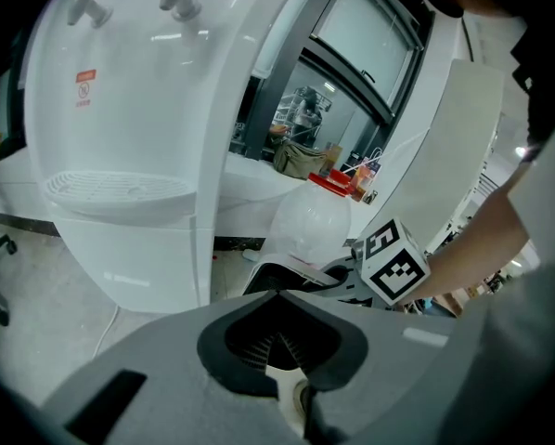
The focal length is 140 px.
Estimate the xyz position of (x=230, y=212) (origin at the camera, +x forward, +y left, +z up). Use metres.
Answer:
(0.523, 0.181, 0.040)

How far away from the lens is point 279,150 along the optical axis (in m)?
0.608

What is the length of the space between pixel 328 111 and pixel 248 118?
63.3 centimetres

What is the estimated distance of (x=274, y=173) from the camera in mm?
614

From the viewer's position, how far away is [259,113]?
539 millimetres

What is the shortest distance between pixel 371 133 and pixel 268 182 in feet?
3.607

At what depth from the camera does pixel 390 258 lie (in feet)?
0.398

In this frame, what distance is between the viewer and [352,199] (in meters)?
0.849

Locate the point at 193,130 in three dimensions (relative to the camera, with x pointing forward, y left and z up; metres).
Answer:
(0.121, 0.090, 0.099)

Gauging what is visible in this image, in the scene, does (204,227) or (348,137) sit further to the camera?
(348,137)

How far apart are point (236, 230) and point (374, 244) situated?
52.6 cm

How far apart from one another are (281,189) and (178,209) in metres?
0.447

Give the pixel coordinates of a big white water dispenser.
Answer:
[120,145]

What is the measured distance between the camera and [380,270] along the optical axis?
12.8cm

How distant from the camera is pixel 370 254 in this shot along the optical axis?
155 millimetres

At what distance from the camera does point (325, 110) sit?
0.825 m

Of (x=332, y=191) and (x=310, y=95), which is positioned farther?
(x=310, y=95)

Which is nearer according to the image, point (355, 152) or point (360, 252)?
point (360, 252)
